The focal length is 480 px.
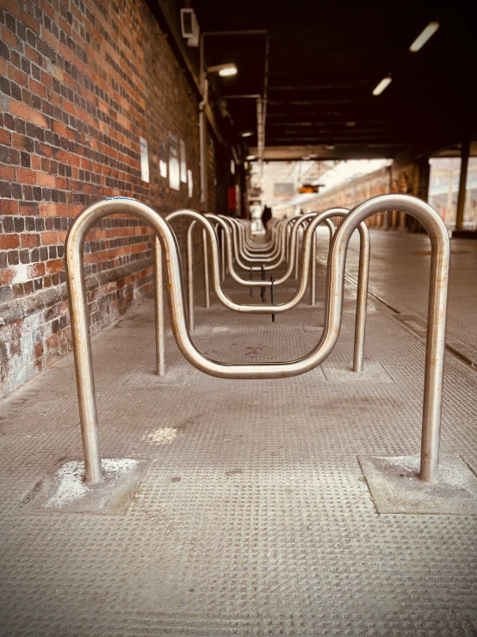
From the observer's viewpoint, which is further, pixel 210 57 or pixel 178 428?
pixel 210 57

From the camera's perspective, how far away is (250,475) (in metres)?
1.66

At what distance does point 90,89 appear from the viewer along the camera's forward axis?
3461 millimetres

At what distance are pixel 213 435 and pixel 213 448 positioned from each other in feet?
0.37

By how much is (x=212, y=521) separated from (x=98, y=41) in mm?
3644

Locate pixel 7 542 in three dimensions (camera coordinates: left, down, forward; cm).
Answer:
(64, 62, 133)

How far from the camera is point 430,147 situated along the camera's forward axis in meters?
24.3

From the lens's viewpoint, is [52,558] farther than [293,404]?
No

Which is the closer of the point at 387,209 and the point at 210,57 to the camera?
the point at 387,209

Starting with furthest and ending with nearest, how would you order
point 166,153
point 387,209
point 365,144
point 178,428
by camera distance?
point 365,144
point 166,153
point 178,428
point 387,209

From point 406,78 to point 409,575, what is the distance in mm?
14096

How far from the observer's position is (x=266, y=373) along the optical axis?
1528 millimetres

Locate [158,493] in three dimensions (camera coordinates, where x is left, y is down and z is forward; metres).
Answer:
(0.26, 0.57, 1.55)

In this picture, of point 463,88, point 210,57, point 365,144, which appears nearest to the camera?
point 210,57

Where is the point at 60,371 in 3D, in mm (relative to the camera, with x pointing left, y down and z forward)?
(1027, 303, 2762)

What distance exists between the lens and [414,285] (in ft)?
20.3

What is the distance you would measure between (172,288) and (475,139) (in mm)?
22564

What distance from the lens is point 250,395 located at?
242cm

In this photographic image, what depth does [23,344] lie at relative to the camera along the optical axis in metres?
2.45

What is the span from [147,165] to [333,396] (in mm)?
3815

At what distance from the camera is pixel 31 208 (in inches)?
101

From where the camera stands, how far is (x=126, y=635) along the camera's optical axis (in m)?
1.03

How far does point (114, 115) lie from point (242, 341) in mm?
2255
